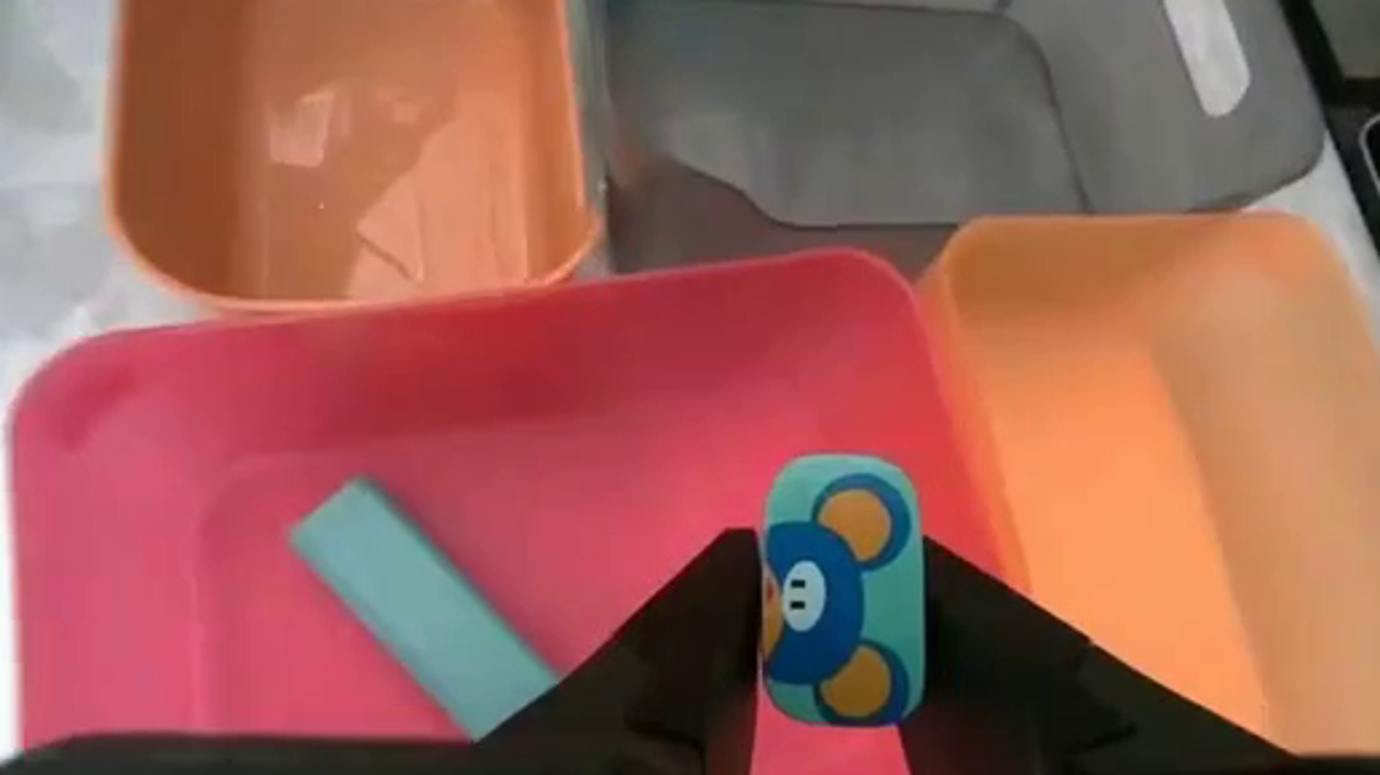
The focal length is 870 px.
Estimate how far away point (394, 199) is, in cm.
25.3
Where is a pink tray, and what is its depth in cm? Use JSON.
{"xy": [148, 458], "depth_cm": 19.2}
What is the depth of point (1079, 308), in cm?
28.1
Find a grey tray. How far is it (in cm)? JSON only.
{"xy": [926, 134], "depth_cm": 30.8}
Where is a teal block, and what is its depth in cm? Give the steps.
Position in the image: (841, 591)
Endpoints: (840, 454), (846, 724)
Span in pixels = sqrt((846 - 840)^2 + (724 - 454)^2) = 270 px
Real span: about 2.6 cm
Depth = focal length * real span / span in pixels = 870 * 2.6 / 270 = 8.4 cm
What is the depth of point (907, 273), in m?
0.22
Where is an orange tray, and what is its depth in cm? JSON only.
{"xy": [1191, 471], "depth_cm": 28.9}
